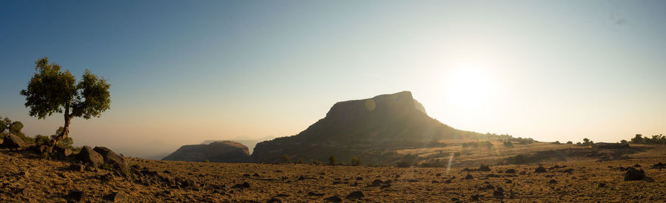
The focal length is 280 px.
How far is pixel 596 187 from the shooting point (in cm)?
1585

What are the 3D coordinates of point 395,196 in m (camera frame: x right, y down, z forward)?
(3.71, 5.63, 16.84)

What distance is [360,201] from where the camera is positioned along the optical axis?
15.6 m

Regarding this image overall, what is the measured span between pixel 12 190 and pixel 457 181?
2427 cm

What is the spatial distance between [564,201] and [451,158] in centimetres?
4101

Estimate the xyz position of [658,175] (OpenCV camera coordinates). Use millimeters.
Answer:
(19763, 4464, 17234)

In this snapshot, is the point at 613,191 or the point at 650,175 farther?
the point at 650,175

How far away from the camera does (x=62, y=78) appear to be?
19922 millimetres

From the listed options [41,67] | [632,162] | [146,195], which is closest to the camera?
[146,195]

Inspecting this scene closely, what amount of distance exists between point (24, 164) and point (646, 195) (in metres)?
29.2

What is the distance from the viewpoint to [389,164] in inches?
2581

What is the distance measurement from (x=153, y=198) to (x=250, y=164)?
1022 inches

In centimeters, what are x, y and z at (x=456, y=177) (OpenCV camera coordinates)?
(1070, 655, 2453)

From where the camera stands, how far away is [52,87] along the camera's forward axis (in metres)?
19.8

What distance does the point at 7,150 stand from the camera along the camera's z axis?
15.7 meters

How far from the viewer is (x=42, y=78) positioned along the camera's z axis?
19.6 m

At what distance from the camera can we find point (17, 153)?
15.6 metres

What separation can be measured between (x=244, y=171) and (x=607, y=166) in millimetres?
33516

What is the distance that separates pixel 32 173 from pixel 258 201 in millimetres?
9744

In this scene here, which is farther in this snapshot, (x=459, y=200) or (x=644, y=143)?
(x=644, y=143)

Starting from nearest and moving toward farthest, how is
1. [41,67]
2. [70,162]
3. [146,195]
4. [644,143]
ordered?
[146,195] → [70,162] → [41,67] → [644,143]

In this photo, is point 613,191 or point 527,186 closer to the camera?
point 613,191

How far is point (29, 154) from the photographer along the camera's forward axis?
15984 mm
